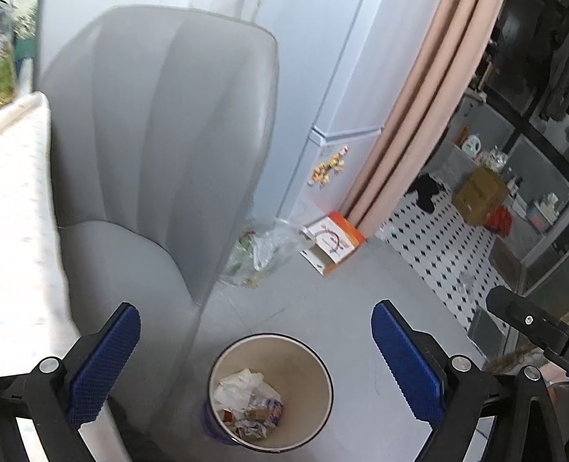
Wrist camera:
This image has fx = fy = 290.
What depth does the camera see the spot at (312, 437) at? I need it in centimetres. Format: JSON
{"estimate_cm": 44}
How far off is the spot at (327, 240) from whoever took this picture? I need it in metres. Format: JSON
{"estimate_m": 1.26}
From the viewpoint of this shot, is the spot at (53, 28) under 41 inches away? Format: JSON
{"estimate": true}
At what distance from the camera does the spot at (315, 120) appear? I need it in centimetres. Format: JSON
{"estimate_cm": 86}
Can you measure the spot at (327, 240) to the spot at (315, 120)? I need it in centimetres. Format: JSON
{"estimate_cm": 56}
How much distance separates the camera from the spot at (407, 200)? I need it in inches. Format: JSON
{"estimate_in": 79}
